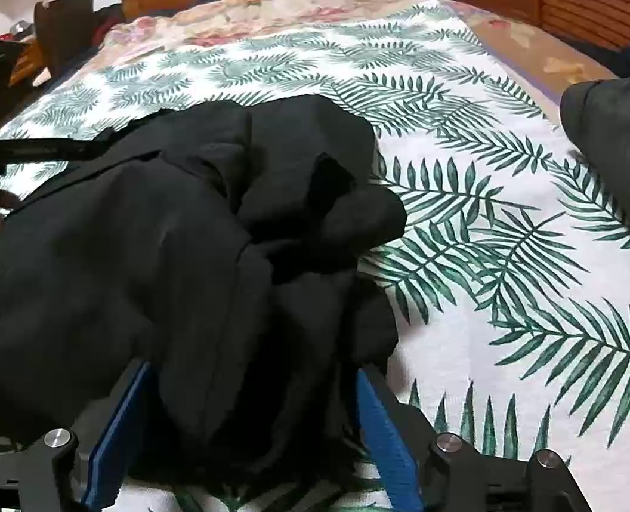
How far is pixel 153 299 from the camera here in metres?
0.120

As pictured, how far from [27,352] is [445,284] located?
191mm

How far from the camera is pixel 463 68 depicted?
1.389ft

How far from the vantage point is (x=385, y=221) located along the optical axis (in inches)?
5.57

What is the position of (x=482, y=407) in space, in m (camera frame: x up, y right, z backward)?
(-0.057, 0.068, -0.124)

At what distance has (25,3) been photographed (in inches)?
51.33

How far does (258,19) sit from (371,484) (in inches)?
54.98

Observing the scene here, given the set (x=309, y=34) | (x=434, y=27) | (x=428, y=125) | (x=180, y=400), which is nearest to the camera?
(x=180, y=400)

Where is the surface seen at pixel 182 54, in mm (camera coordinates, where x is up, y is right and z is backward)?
(498, -299, -753)

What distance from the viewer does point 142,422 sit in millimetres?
88

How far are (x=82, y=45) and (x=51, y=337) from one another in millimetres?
1688

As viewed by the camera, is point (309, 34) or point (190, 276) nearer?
point (190, 276)

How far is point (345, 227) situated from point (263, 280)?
1.64 inches

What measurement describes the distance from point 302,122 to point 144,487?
0.235 meters

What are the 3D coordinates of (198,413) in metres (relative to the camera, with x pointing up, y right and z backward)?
(-0.046, -0.033, -0.097)

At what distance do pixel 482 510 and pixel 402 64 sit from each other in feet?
1.679

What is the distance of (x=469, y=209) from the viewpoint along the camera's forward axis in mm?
222

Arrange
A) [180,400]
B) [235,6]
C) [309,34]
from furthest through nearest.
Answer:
[235,6], [309,34], [180,400]

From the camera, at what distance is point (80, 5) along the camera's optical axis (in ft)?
3.519

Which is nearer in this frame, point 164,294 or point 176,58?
point 164,294

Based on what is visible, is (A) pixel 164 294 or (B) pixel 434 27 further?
(B) pixel 434 27

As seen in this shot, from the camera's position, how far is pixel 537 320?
0.502ft

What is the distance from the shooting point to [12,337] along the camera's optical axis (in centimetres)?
10.4
